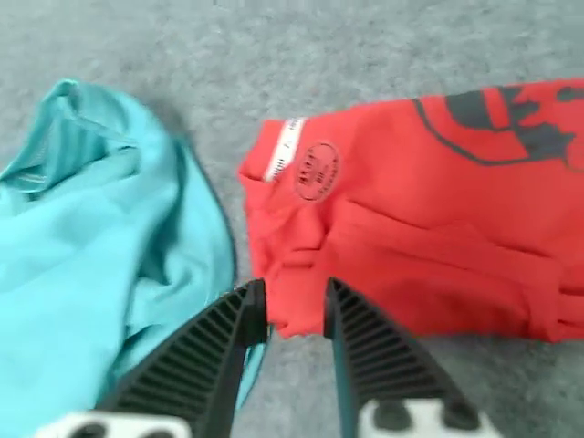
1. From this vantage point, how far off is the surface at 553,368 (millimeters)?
195
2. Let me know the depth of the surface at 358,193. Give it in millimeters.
237
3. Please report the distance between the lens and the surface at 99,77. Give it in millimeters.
306
